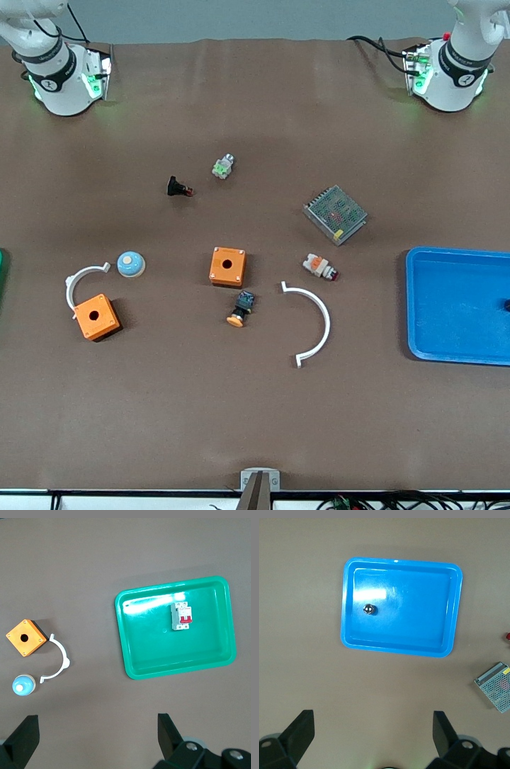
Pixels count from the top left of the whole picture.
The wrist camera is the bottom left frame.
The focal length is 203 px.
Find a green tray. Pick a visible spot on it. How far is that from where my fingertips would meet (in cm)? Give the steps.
Where the fingertips would meet: pixel (98, 718), depth ≈ 16.4 cm
Green tray: pixel (123, 644), depth ≈ 59.7 cm
Forward = object depth - fingertip depth = 59.7 - 16.4 = 43.3 cm
Right of the fingertips ≈ 4.6 cm
Down from the fingertips ≈ -6.0 cm
Distance = sqrt(forward^2 + right^2 + down^2) = sqrt(43.3^2 + 4.6^2 + (-6.0)^2) = 44.0 cm
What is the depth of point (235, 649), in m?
0.597
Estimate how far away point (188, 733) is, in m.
0.639
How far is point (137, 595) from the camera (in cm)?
59.1
